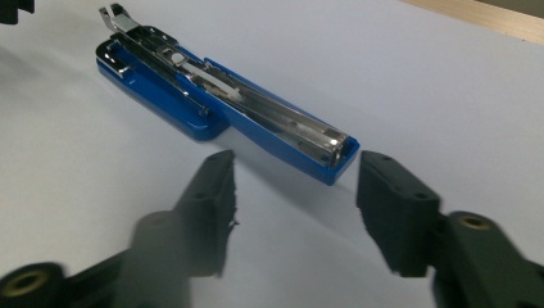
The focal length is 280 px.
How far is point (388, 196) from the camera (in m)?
0.076
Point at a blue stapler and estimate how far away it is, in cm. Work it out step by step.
Pixel: (204, 99)
Endpoints: (195, 139), (233, 72)
Apparent size = sqrt((233 - 195)^2 + (139 - 72)^2) = 77 px
True size: about 4.8 cm
Distance from the camera = focal length * true size / apparent size = 280 * 4.8 / 77 = 17.5 cm
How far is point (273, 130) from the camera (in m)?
0.139
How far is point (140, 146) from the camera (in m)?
0.177
